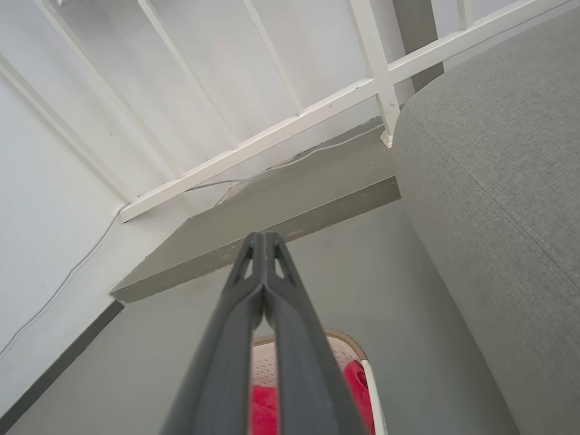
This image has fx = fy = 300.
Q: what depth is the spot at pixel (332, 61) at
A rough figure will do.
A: Approximately 90 centimetres.
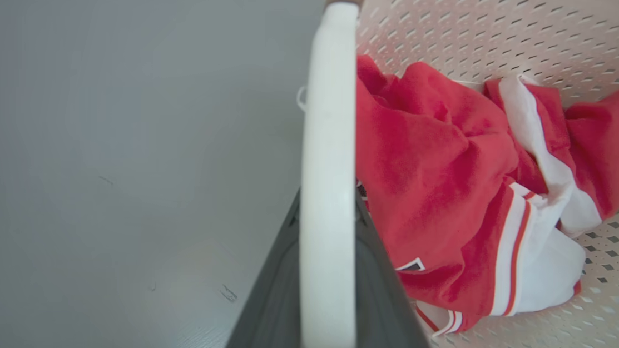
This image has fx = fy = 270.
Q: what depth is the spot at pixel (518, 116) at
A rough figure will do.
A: Approximately 19 centimetres.
